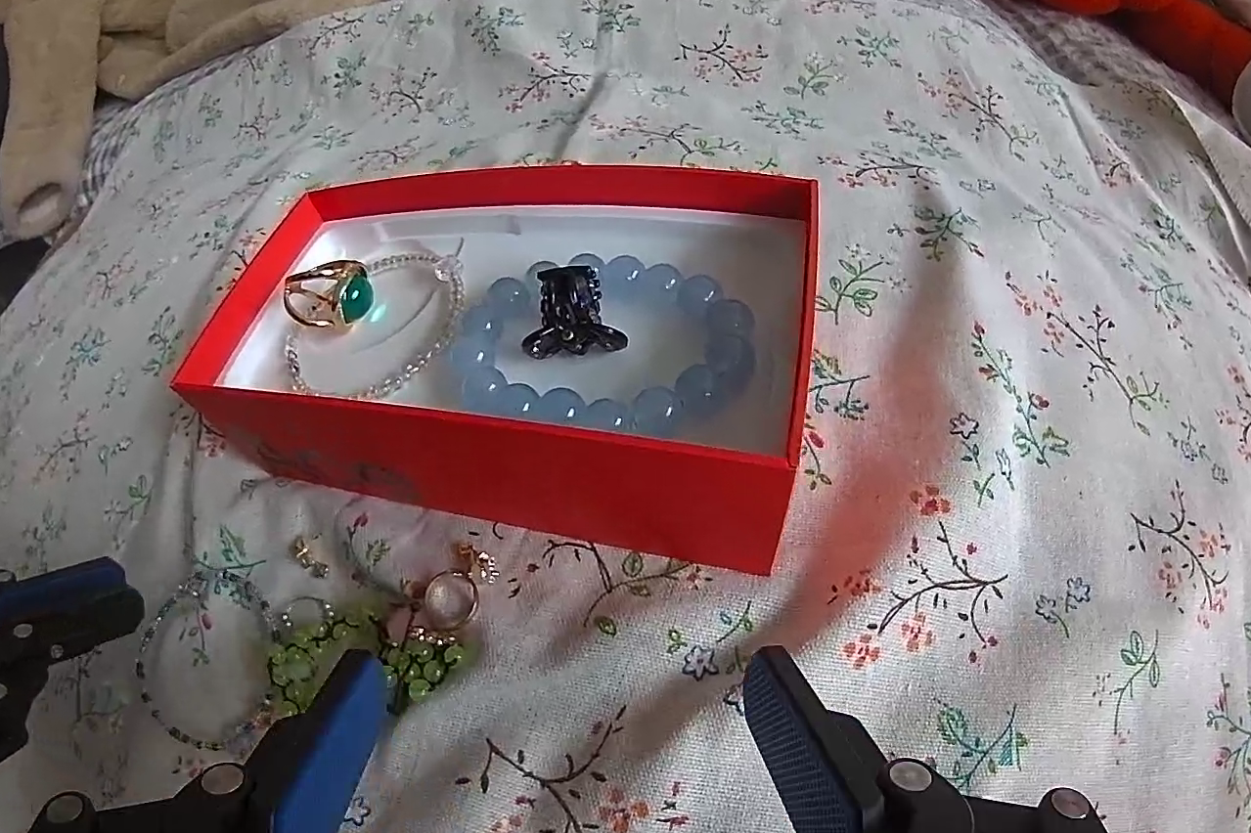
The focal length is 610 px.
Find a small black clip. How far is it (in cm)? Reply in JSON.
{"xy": [571, 290], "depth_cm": 13.3}
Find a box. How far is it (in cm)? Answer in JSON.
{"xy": [712, 503], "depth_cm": 12.0}
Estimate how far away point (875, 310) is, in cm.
18.3
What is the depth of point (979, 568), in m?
0.14
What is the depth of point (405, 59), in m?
0.34
